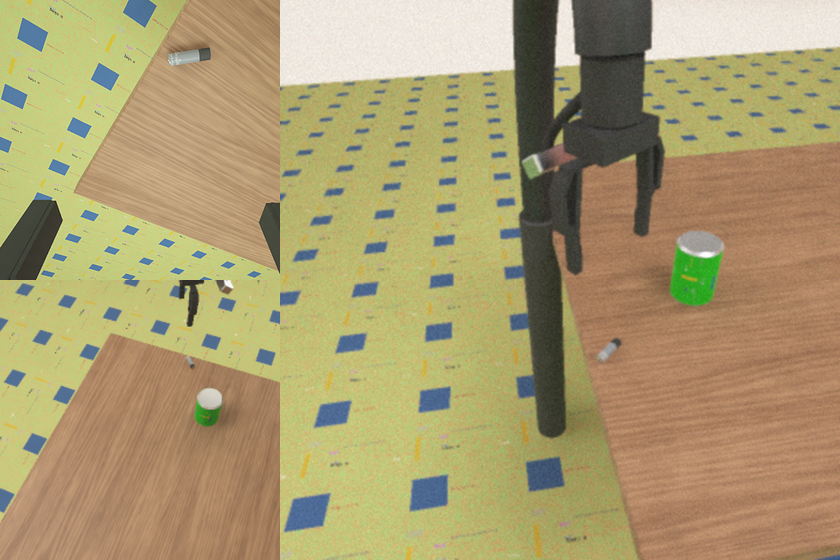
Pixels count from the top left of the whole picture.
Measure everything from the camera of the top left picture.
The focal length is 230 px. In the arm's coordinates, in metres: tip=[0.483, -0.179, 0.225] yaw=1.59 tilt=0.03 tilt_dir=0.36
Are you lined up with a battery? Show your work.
Battery: pixel (190, 56)
Where the gripper would land: (162, 72)
Error right in the picture ≈ 0.031 m
Error up in the picture ≈ 0.023 m
Picture right, in the arm's axes = (cos(yaw), sin(yaw)) = (cos(1.59), sin(1.59)) = (-0.019, 1.000)
Picture up, in the arm's axes = (-sin(yaw), cos(yaw)) = (-1.000, -0.019)
Move = error right × picture right + error up × picture up = 0.031 × (-0.019, 1.000) + 0.023 × (-1.000, -0.019) = (-0.024, 0.031) m
New position = tip + move = (0.483, -0.179) + (-0.024, 0.031) = (0.459, -0.148) m
Distance to move = √((-0.024)² + 0.031²) = 0.039 m
Lined up (within 0.02 m)? 0.039 ≥ 0.02, so no
